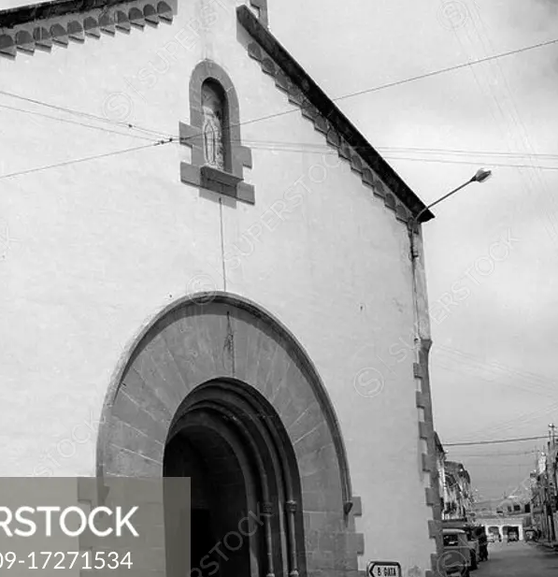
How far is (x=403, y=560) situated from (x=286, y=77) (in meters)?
8.59

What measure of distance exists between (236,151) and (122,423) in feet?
17.5

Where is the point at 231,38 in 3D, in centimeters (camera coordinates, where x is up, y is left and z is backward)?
(418, 80, -2022)

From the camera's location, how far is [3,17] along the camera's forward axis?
15.9 m

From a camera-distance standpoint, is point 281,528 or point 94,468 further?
point 281,528

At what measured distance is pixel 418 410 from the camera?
22524 mm

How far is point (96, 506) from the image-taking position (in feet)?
51.8

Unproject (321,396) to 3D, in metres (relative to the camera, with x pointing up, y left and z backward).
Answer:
(-1.79, -0.71, -20.27)

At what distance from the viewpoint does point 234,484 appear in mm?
19648

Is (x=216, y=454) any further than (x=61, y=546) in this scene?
Yes

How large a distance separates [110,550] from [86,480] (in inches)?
37.9

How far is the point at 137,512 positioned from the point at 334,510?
452 centimetres

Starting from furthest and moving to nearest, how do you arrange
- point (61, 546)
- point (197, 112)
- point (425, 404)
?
point (425, 404)
point (197, 112)
point (61, 546)

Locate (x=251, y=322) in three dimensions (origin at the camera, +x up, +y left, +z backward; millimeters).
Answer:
(-527, 428, -19211)

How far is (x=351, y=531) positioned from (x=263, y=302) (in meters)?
4.09

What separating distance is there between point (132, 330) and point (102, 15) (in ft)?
15.3

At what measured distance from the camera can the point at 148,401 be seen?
1710cm

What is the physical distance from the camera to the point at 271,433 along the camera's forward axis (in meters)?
19.6

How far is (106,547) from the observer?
15779 mm

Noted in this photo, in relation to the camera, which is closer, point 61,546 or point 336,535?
point 61,546

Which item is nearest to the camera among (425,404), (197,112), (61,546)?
(61,546)

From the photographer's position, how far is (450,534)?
48.3 metres

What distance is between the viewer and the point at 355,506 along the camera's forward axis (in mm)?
20353
